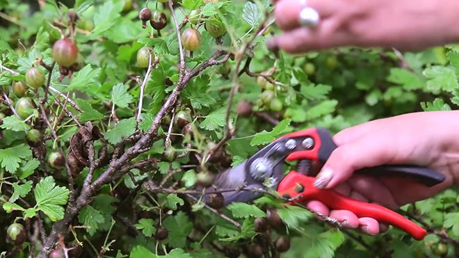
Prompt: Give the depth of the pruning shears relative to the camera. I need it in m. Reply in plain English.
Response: By my estimate, the pruning shears are 0.790 m from the camera.

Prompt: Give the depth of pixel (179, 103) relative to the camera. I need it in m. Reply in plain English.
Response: By my estimate, pixel (179, 103) is 0.784 m from the camera.

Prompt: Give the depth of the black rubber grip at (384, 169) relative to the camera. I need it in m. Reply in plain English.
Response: By my estimate, the black rubber grip at (384, 169) is 0.801 m from the camera.

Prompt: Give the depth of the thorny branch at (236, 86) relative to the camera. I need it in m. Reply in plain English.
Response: By my estimate, the thorny branch at (236, 86) is 0.674 m from the camera.

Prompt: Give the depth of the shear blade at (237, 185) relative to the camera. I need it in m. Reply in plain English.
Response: By my estimate, the shear blade at (237, 185) is 0.793 m from the camera.

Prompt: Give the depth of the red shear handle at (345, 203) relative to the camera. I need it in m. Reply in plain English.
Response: By my estimate, the red shear handle at (345, 203) is 0.803 m from the camera.

